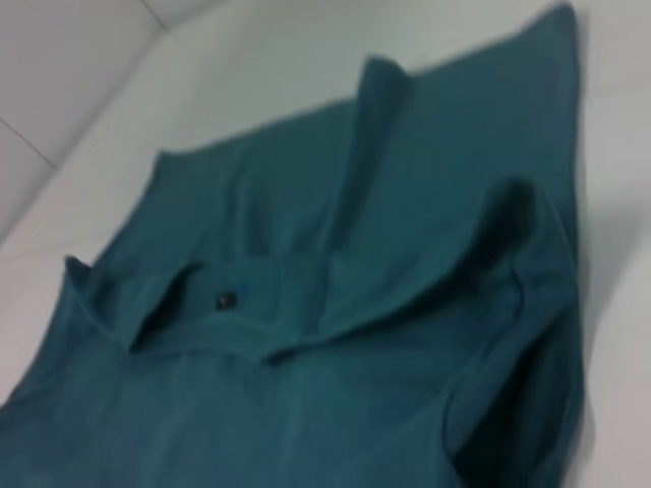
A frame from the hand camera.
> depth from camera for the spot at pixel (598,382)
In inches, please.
Looks like 10.5 in.
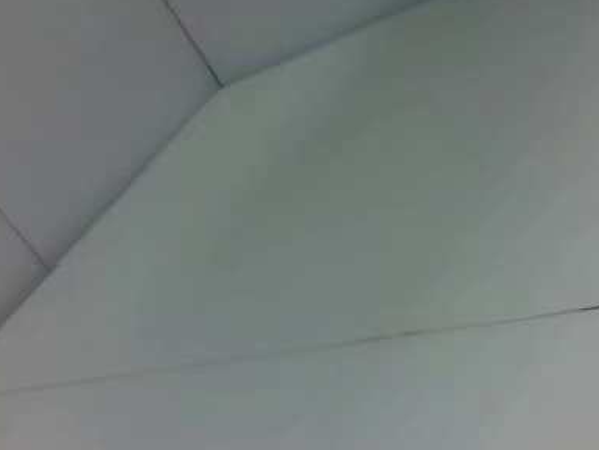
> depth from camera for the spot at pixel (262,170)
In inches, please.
Looks like 37.1 in.
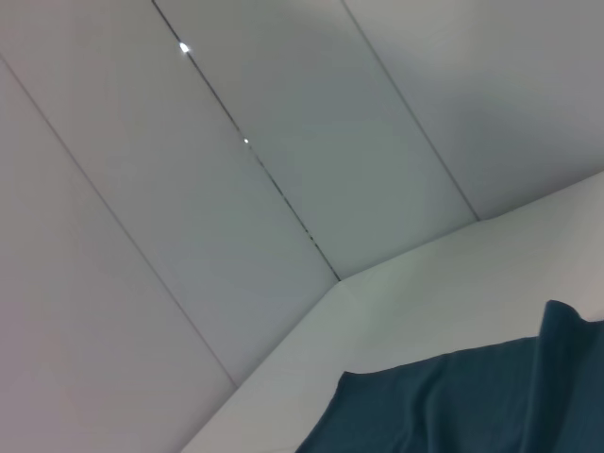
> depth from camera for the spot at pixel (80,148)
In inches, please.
Looks like 41.1 in.
